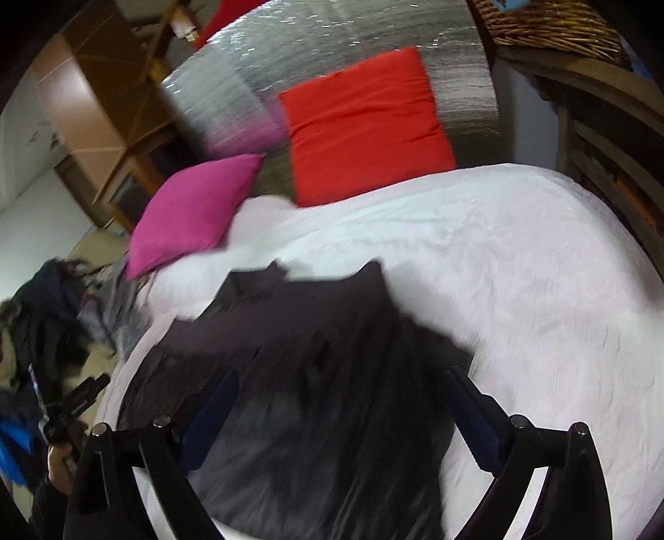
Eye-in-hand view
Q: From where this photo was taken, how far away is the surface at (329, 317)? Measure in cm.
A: 28.1 centimetres.
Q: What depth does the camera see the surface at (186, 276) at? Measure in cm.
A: 53.6 centimetres.
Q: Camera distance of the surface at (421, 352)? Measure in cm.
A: 20.7 centimetres.
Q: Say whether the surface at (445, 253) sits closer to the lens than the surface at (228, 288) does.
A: Yes.
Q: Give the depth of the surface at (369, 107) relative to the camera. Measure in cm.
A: 47.8 centimetres.
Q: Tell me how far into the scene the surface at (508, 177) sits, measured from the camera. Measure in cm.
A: 37.2 centimetres.
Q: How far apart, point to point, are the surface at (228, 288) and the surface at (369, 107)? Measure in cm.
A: 50.1 centimetres.
